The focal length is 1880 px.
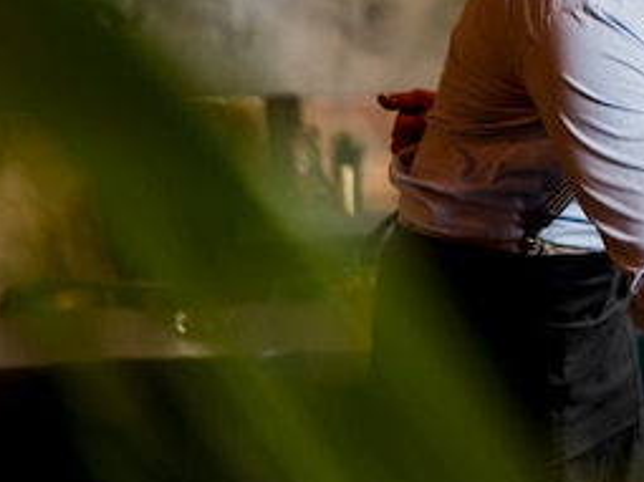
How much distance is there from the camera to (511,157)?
201cm

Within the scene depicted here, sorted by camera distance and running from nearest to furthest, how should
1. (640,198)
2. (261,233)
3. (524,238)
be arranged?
(261,233), (640,198), (524,238)

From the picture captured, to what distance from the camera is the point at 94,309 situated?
0.22m

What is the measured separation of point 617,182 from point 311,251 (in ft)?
5.11

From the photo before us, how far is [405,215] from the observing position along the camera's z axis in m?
2.19

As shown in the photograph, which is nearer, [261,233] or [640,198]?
[261,233]

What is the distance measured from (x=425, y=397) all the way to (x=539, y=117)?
1726mm

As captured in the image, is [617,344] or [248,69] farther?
[617,344]

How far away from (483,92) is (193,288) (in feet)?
5.91

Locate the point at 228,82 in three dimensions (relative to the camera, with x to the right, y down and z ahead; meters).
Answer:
(-0.01, -0.02, 0.22)

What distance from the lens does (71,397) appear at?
0.80ft

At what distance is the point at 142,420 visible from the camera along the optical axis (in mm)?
260

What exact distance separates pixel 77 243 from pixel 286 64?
56 millimetres

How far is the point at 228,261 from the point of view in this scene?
210mm

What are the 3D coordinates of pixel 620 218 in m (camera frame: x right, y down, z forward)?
(0.28, -0.02, 1.76)

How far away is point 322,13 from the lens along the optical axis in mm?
6155

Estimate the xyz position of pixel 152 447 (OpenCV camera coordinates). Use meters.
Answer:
(-0.03, 0.03, 0.28)

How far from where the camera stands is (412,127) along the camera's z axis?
2190 mm

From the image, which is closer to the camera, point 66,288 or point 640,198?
point 66,288

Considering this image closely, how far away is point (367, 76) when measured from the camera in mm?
6434

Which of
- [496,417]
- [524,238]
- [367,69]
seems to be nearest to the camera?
[496,417]

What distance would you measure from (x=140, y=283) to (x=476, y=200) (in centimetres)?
187

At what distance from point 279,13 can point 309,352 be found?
80 millimetres
